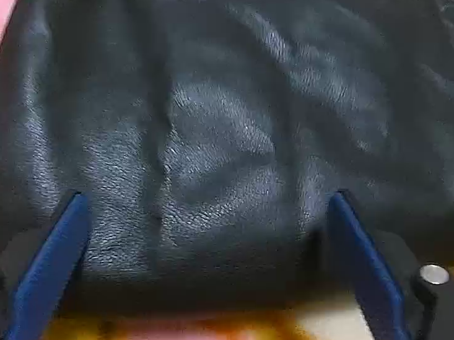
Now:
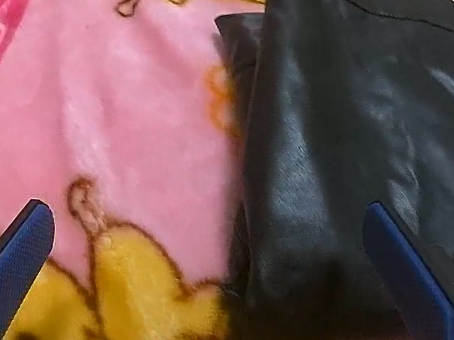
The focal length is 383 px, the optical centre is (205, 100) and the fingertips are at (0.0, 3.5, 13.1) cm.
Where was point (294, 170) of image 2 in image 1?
[16, 122]
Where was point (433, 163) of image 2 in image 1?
[208, 108]
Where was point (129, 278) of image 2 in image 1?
out of view
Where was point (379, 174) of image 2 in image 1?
[128, 123]
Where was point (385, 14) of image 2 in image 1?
out of view
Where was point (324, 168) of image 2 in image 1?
[52, 118]
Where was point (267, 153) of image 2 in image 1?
out of view
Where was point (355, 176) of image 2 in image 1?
[96, 126]
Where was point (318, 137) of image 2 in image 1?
[51, 86]
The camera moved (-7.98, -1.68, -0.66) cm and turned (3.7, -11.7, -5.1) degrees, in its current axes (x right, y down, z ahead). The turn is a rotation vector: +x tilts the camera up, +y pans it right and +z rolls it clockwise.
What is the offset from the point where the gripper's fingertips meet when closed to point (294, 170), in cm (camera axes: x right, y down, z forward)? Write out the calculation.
Same point in image 1: (16, 122)
Lens distortion: too large to triangulate
Estimated depth ≈ 15.2 cm
Right of the camera ≈ 3.7 cm
Down from the camera ≈ 2.9 cm
From the fingertips = (right, down, depth) - fingertips = (3.7, 2.9, 15.2) - (0.0, 3.5, 13.1) = (3.7, -0.6, 2.1) cm
Between the fingers? no
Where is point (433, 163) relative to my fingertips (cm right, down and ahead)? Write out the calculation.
Same point in image 1: (208, 108)
Lens distortion: too large to triangulate
Estimated depth ≈ 16.2 cm
Right of the camera ≈ 11.2 cm
Down from the camera ≈ 3.1 cm
From the fingertips = (right, down, depth) - fingertips = (11.2, 3.1, 16.2) - (0.0, 3.5, 13.1) = (11.2, -0.4, 3.1) cm
Between the fingers? no
